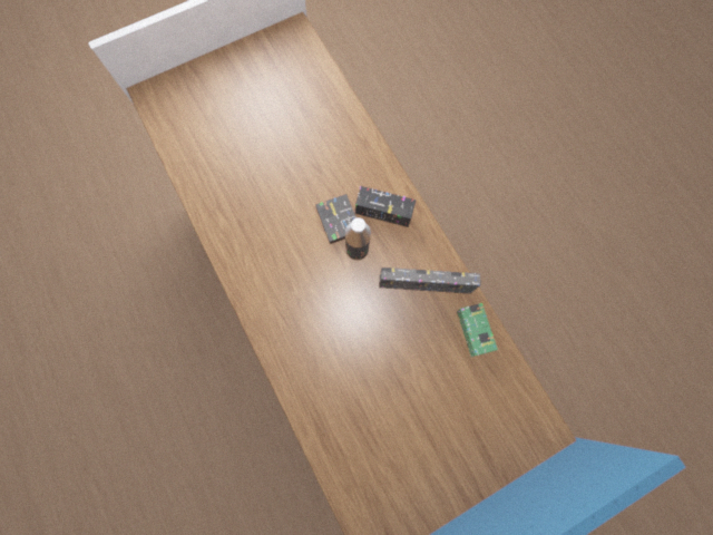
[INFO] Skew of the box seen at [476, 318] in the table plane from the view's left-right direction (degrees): 76°
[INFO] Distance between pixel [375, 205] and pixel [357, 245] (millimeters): 149 millimeters
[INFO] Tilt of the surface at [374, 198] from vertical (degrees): 90°
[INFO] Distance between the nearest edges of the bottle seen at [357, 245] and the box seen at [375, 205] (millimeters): 64 millimeters
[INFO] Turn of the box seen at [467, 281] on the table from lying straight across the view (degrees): 4°
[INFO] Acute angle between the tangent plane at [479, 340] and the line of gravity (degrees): 90°
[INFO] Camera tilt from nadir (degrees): 16°
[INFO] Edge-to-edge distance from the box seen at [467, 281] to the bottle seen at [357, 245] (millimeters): 63 millimeters
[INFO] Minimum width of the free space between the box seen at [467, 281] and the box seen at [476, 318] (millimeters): 35 millimeters
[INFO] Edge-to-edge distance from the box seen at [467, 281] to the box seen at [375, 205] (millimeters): 140 millimeters
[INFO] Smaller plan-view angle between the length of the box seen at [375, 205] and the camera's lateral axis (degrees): 15°
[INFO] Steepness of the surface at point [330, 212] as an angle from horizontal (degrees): 0°
